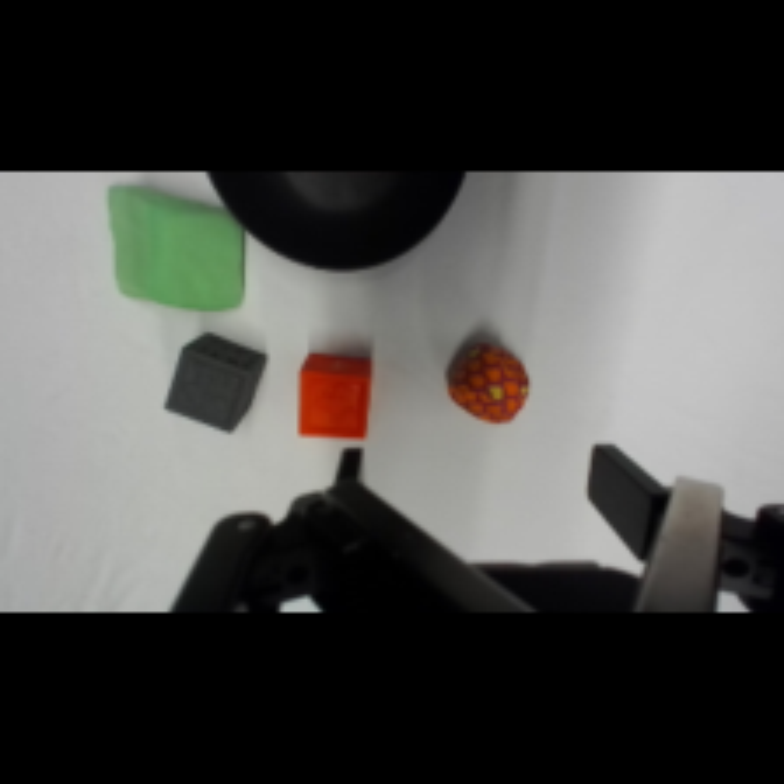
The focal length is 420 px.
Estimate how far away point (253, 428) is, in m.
0.397
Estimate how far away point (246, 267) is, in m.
0.349
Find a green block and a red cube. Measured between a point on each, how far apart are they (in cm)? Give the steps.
Green block: pixel (176, 246), depth ≈ 30.4 cm
Red cube: pixel (334, 397), depth ≈ 33.9 cm
Difference in the image plane ≈ 15.3 cm
Depth difference = 33.9 - 30.4 = 3.5 cm
Total distance = √(difference in the image plane² + depth difference²) = √(15.3² + 3.5²) = 15.7 cm
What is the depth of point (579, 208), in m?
0.344
